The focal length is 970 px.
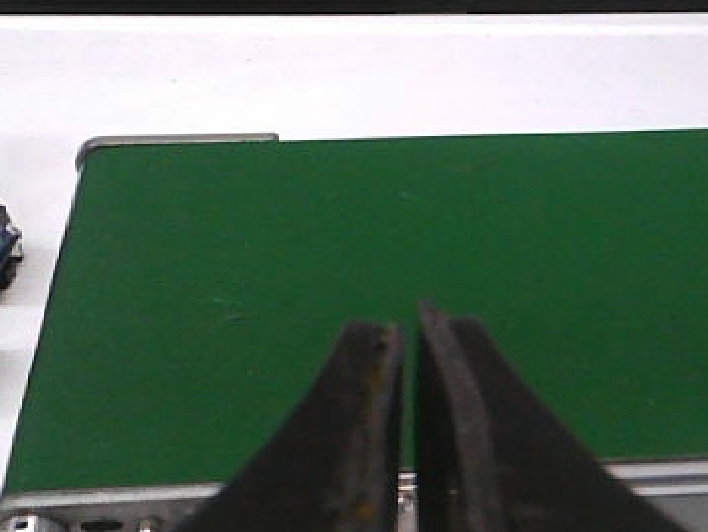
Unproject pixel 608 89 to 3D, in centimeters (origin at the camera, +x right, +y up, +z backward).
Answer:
(13.9, 9.6, -51.7)

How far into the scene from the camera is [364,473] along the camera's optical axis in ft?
0.268

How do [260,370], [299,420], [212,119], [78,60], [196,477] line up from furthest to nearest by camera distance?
[78,60] → [212,119] → [260,370] → [196,477] → [299,420]

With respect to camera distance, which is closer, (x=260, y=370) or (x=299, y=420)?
(x=299, y=420)

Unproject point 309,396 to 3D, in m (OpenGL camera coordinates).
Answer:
(-0.004, -0.013, -0.097)

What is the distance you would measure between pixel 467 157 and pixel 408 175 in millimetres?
26

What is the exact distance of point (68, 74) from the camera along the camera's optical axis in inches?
20.85

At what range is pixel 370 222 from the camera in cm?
36.5

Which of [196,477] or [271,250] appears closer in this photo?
[196,477]

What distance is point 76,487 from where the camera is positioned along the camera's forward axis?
0.297 m

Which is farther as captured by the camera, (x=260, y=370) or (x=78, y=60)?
(x=78, y=60)

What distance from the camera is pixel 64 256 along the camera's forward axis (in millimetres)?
357

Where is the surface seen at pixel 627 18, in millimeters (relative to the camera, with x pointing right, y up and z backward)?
(163, 146, -558)

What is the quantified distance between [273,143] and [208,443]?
0.443 feet

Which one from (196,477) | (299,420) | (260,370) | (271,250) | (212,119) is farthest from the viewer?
(212,119)

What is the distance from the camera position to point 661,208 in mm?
367

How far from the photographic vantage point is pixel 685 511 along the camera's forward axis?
321 mm

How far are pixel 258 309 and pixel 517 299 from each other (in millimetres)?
90

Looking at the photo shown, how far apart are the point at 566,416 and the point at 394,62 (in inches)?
11.00

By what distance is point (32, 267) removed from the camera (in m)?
0.442

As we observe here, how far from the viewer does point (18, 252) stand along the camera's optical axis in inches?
17.27

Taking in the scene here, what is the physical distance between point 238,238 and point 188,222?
21mm

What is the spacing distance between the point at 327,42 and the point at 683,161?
0.236 metres
